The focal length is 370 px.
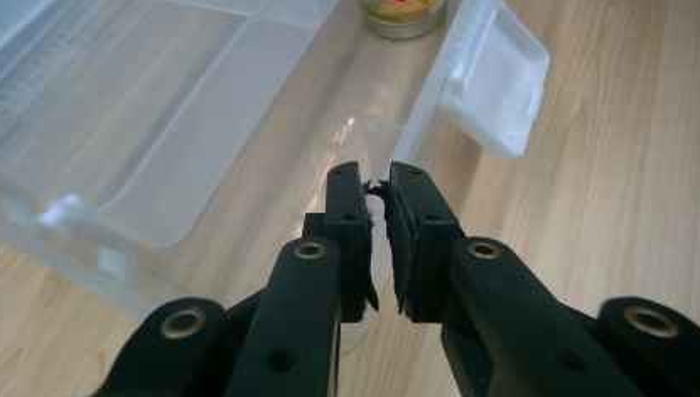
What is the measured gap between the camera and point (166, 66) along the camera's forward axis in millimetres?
326

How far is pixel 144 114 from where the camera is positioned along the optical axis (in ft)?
1.004

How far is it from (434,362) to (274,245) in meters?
0.117

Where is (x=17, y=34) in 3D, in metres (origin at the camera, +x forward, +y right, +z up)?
(0.385, -0.353, 0.174)

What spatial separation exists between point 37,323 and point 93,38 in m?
0.278

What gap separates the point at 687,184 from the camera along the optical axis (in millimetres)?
209

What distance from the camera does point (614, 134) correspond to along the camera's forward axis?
23.0 centimetres

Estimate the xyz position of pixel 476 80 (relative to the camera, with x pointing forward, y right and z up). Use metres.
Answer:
(0.164, 0.056, 0.053)

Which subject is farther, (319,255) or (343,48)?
(343,48)

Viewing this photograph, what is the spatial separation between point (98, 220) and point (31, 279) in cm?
5.9

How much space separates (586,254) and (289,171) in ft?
0.621

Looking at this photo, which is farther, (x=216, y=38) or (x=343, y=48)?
(x=216, y=38)

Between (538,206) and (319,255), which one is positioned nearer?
(319,255)

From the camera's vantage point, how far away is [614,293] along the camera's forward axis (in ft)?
0.630

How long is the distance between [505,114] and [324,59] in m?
0.166

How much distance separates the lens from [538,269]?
0.668ft

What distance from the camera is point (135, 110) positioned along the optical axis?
0.309 meters

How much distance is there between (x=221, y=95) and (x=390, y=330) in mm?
225

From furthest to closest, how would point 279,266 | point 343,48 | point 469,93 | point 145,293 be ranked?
point 343,48
point 145,293
point 469,93
point 279,266

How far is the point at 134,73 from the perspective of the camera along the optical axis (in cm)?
33.0

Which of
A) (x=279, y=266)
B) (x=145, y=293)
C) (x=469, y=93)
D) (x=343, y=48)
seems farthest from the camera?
(x=343, y=48)

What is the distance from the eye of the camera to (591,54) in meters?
0.258

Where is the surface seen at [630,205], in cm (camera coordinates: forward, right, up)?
(21.0, 16.1, -0.4)
